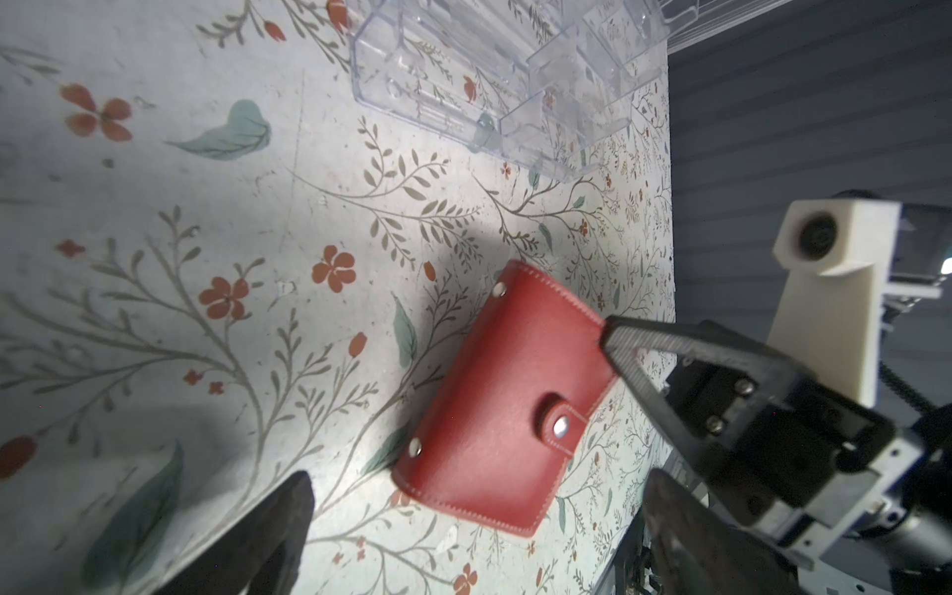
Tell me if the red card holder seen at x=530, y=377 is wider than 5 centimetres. yes
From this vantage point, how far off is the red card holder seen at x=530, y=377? It's 14.0 centimetres away.
